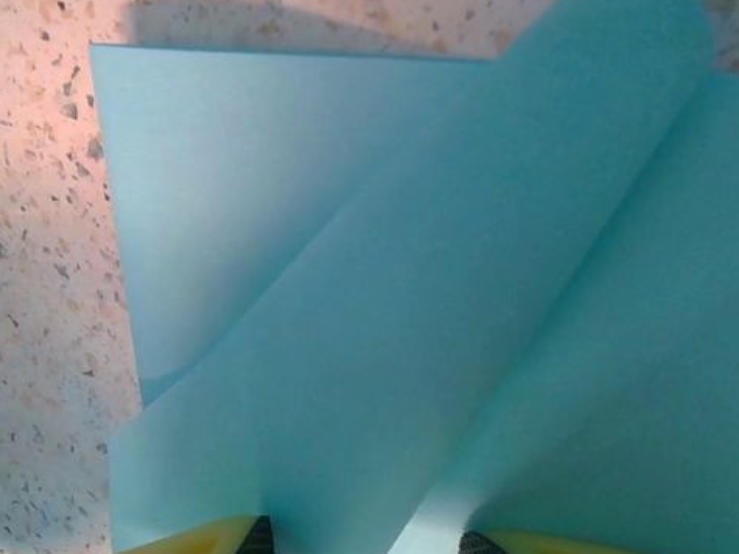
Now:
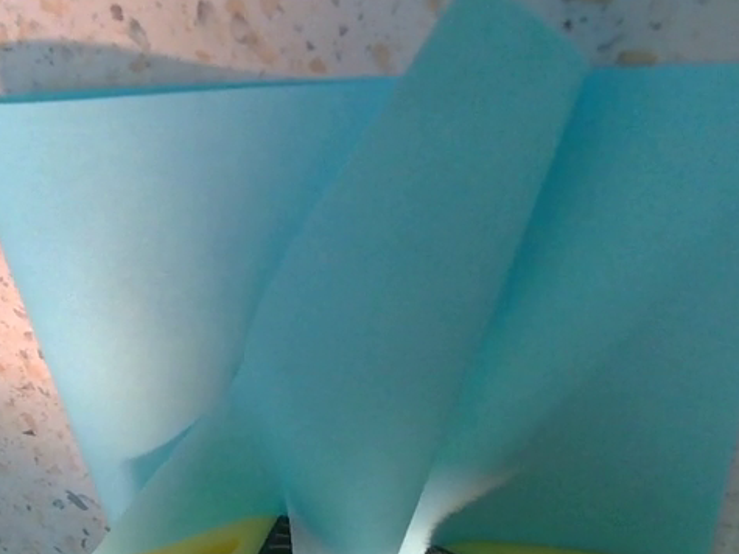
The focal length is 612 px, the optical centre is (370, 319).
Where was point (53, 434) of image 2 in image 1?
[111, 378]
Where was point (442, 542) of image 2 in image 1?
[478, 527]
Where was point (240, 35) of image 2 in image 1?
[371, 9]
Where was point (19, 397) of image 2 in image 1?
[86, 337]
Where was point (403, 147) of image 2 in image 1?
[511, 127]
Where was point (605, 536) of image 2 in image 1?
[648, 537]
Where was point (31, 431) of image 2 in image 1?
[91, 372]
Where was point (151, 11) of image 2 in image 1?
out of view
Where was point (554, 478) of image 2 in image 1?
[605, 472]
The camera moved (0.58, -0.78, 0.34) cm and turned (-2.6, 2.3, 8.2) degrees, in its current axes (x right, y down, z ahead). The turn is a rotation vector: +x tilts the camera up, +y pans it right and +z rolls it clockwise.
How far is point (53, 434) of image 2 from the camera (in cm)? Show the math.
Same point in image 1: (111, 378)
Lens distortion: small
Without the rotation = (111, 378) rotated by (2.6, -2.3, -8.2) degrees = (92, 389)
Parallax in y = 389 - 434 = -45 px
Pixels from centre = 389 - 319 = 70 px
Depth = (focal length * move down - pixels from centre * move ahead) / parallax = (612 * (-0.78) - 70 * 0.34) / (-45) = (-477.36 - 23.8) / (-45) = -501.16 / (-45) = 11.1 cm
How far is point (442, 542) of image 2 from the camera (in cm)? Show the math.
Same point in image 1: (478, 527)
Lens distortion: small
Without the rotation = (478, 527) rotated by (2.6, -2.3, -8.2) degrees = (478, 480)
Parallax in y = 480 - 542 = -62 px
Pixels from centre = 480 - 319 = 161 px
Depth = (focal length * move down - pixels from centre * move ahead) / parallax = (612 * (-0.78) - 161 * 0.34) / (-62) = (-477.36 - 54.74) / (-62) = -532.1 / (-62) = 8.6 cm
